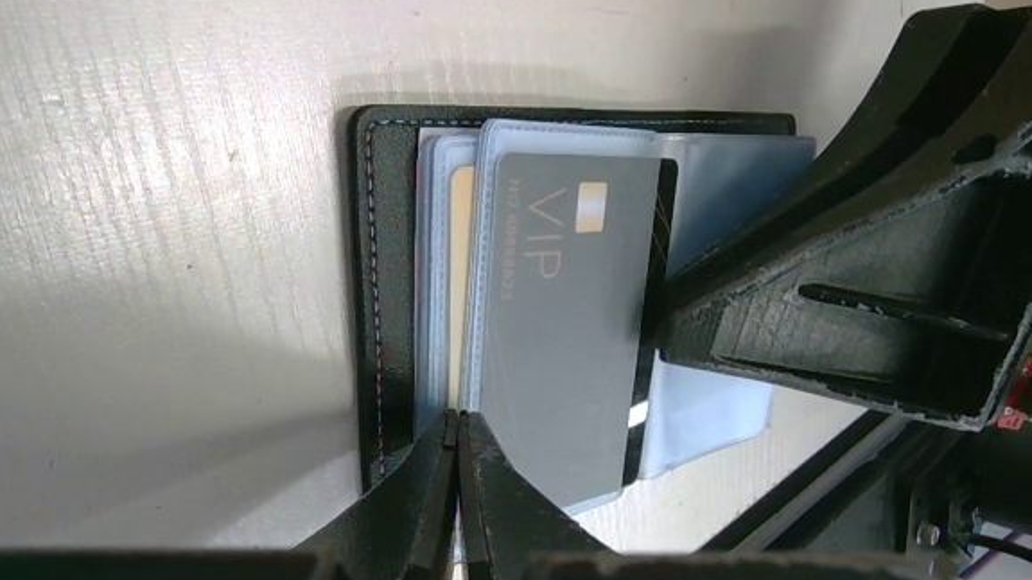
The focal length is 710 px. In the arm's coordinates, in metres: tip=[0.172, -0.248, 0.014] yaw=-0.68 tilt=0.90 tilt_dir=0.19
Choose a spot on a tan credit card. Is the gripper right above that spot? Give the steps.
Tan credit card: pixel (463, 176)
Going straight down, the gripper lands at: (429, 415)
Offset right in the picture ≈ 0.000 m
Offset up in the picture ≈ 0.050 m
Picture right, in the arm's axes = (cos(yaw), sin(yaw)) = (cos(-0.68), sin(-0.68)) = (0.778, -0.629)
Picture up, in the arm's axes = (-sin(yaw), cos(yaw)) = (0.629, 0.778)
Move = offset right · picture right + offset up · picture up = 0.000 · (0.778, -0.629) + 0.050 · (0.629, 0.778) = (0.031, 0.039) m
Target = tip + move = (0.172, -0.248) + (0.031, 0.039) = (0.203, -0.209) m
Distance to move = √(0.031² + 0.039²) = 0.050 m
Lined up (within 0.02 m)? 0.050 ≥ 0.02, so no
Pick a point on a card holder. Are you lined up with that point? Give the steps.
Card holder: pixel (383, 131)
Going straight down, the gripper lands at: (429, 415)
Offset right in the picture ≈ -0.014 m
Offset up in the picture ≈ 0.059 m
Picture right, in the arm's axes = (cos(yaw), sin(yaw)) = (cos(-0.68), sin(-0.68)) = (0.778, -0.629)
Picture up, in the arm's axes = (-sin(yaw), cos(yaw)) = (0.629, 0.778)
Move = offset right · picture right + offset up · picture up = -0.014 · (0.778, -0.629) + 0.059 · (0.629, 0.778) = (0.026, 0.055) m
Target = tip + move = (0.172, -0.248) + (0.026, 0.055) = (0.198, -0.193) m
Distance to move = √(0.026² + 0.055²) = 0.061 m
Lined up (within 0.02 m)? 0.061 ≥ 0.02, so no
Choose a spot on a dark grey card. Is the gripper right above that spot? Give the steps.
Dark grey card: pixel (571, 216)
Going straight down, the gripper lands at: (429, 415)
Offset right in the picture ≈ 0.029 m
Offset up in the picture ≈ 0.042 m
Picture right, in the arm's axes = (cos(yaw), sin(yaw)) = (cos(-0.68), sin(-0.68)) = (0.778, -0.629)
Picture up, in the arm's axes = (-sin(yaw), cos(yaw)) = (0.629, 0.778)
Move = offset right · picture right + offset up · picture up = 0.029 · (0.778, -0.629) + 0.042 · (0.629, 0.778) = (0.049, 0.014) m
Target = tip + move = (0.172, -0.248) + (0.049, 0.014) = (0.221, -0.234) m
Distance to move = √(0.049² + 0.014²) = 0.051 m
Lined up (within 0.02 m)? 0.051 ≥ 0.02, so no
